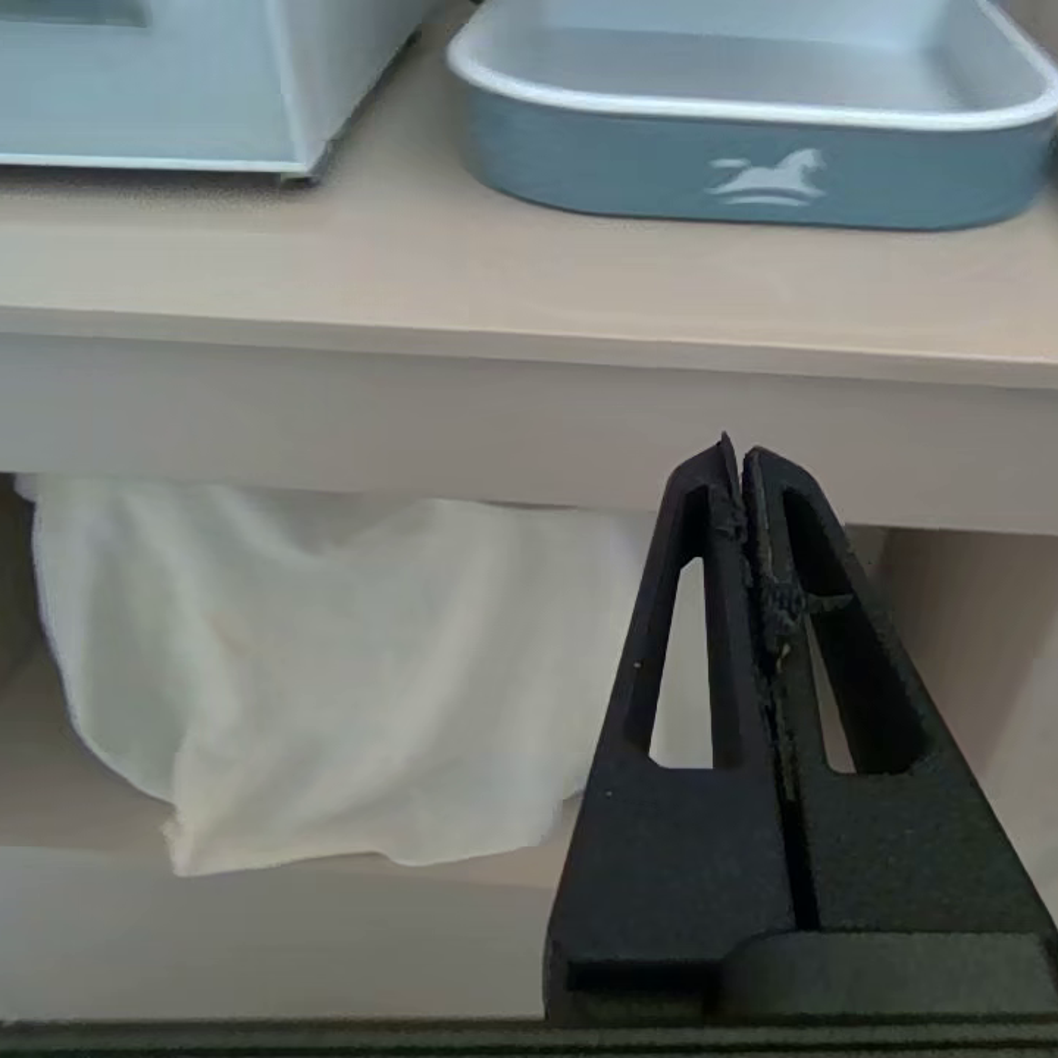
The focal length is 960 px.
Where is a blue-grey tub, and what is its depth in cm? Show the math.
Position in the image: (778, 112)
Opposite edges: (469, 114), (1057, 114)
Size in the image = 1057 - 469 = 588 px
Physical size ≈ 30.1 cm
Distance from the camera = focal length · physical size / size in the image = 960 · 30.1 / 588 = 49.1 cm
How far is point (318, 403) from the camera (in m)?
0.44
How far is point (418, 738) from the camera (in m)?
0.70
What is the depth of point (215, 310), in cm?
41.3
